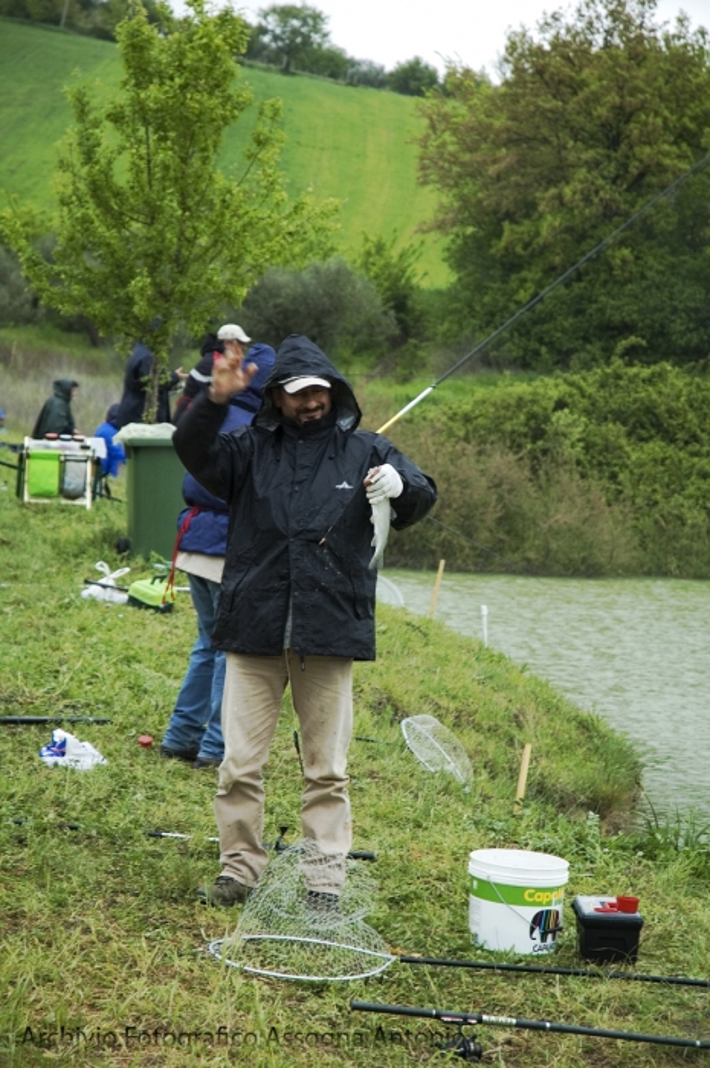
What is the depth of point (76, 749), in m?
10.81
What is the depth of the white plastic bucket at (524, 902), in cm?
783.5
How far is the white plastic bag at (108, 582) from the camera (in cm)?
1730.8
